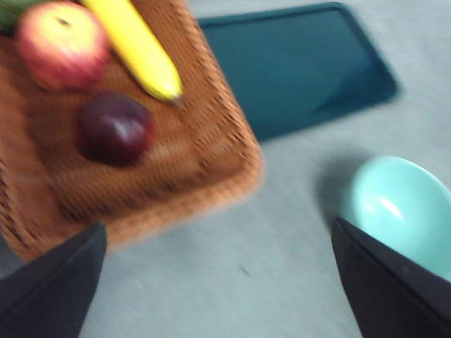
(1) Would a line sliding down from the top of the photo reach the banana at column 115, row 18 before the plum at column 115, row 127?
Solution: yes
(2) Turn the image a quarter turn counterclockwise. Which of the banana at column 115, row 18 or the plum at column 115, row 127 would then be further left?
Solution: the banana
